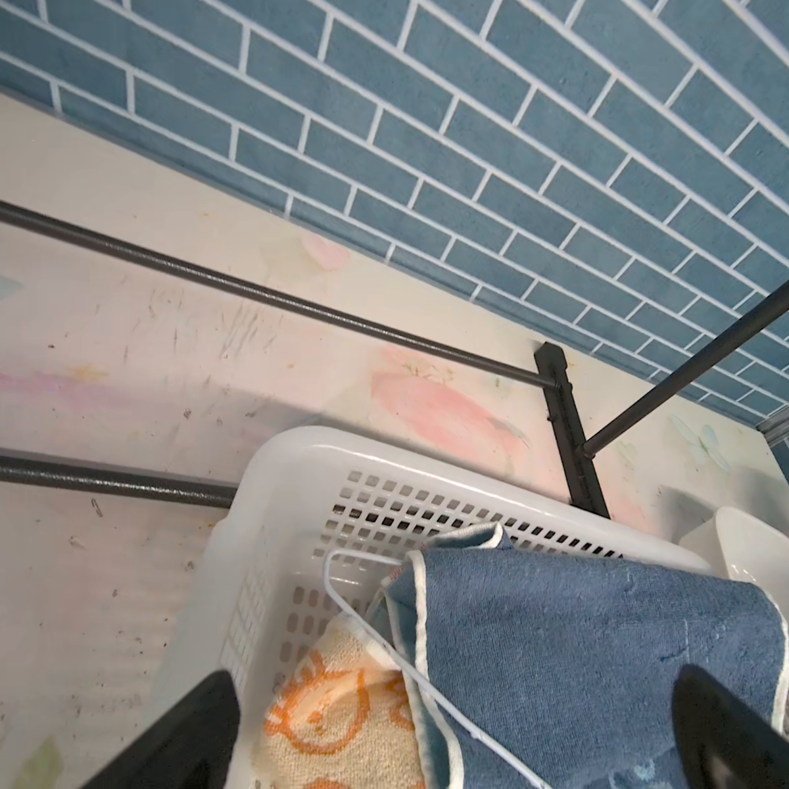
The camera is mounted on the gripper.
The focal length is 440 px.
Query: what is distance of the blue towel located at (574,635) to the camera
In inches, please. Number only.
Result: 10.1
Query: What depth would a depth sensor at the camera report for the white basket located at (315,451)? In inches, please. Number only.
Result: 8.9
Query: How much more forward travel do the fingers need to be level with the orange towel located at (330,709)? In inches, please. Number only.
Result: 2.7
Query: image from the wrist: is it up or down to get on the orange towel located at (330,709)
Result: down
Query: Is the gripper lined up with the white basket located at (315,451) to within 1 in?
Result: no
